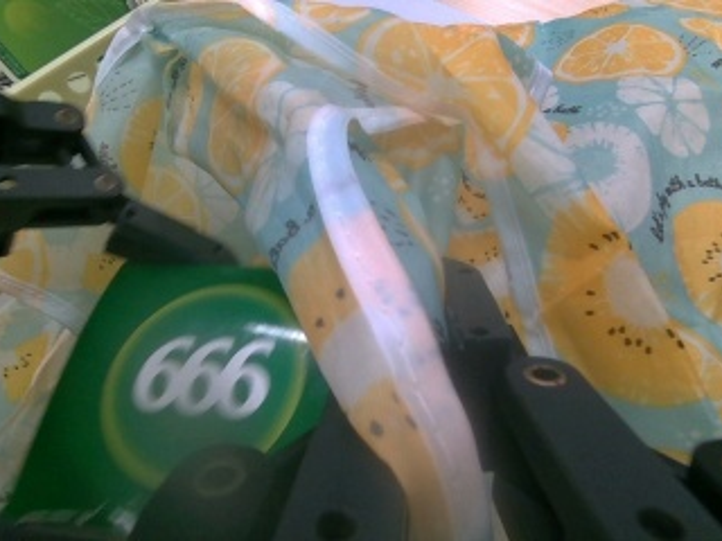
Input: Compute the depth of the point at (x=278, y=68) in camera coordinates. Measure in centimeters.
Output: 12.6 cm from the camera.
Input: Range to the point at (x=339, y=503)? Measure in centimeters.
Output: 5.2 cm or so.
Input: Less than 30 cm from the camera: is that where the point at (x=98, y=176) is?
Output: Yes
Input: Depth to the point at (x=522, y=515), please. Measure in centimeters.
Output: The depth is 6.1 cm.
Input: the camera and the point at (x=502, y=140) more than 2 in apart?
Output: Yes
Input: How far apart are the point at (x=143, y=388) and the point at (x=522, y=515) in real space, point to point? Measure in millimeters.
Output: My estimate is 105 mm.
